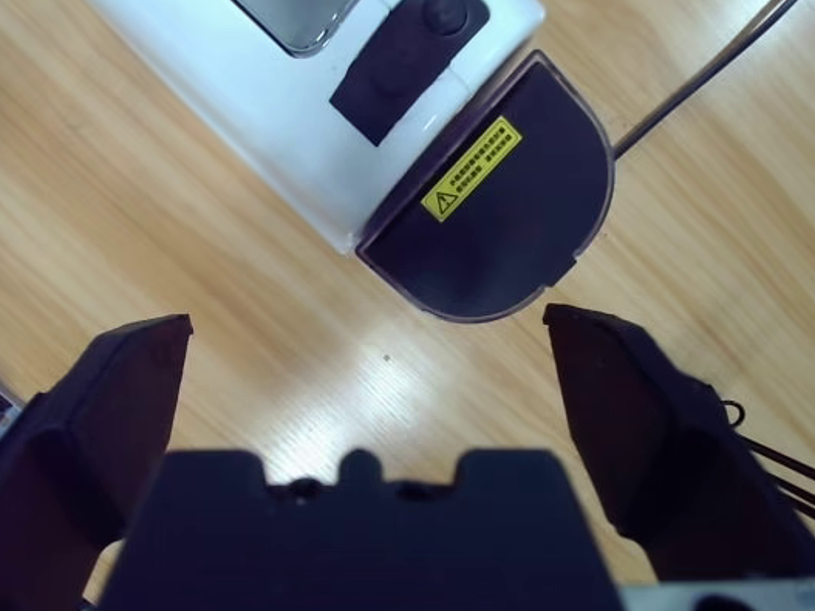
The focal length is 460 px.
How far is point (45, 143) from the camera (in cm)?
34.2
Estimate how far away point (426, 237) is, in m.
0.19
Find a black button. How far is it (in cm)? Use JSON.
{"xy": [446, 10], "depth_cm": 12.6}
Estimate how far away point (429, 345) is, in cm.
36.5
